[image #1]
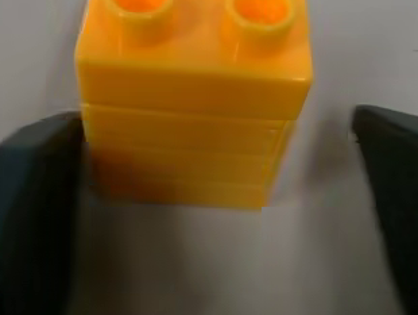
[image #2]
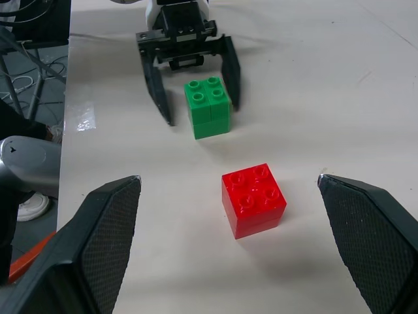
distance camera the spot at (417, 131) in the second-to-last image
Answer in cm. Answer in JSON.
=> {"value_cm": 8.2}
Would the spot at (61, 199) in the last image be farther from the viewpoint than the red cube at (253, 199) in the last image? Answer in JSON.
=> {"value": true}
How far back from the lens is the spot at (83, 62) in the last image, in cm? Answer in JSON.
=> {"value_cm": 30.0}
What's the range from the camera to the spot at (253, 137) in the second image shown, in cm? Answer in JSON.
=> {"value_cm": 22.2}
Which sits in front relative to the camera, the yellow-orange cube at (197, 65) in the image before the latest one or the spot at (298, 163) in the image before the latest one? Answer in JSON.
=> {"value": "yellow-orange cube at (197, 65) in the image before the latest one"}
